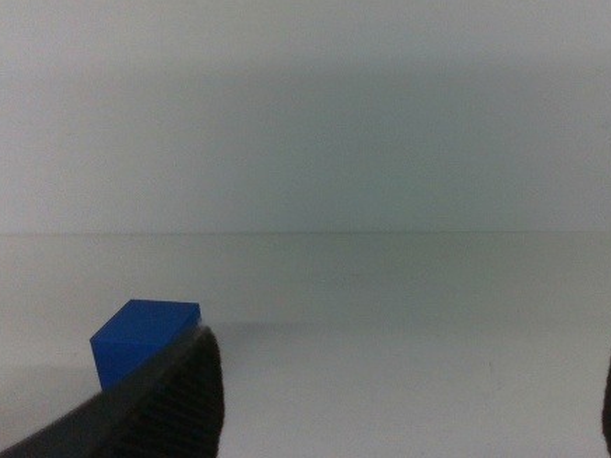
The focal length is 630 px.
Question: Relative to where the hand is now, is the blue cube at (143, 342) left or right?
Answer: Left.

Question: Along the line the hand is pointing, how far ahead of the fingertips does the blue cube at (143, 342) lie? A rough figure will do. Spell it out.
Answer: Two hundred thirty-three millimetres.

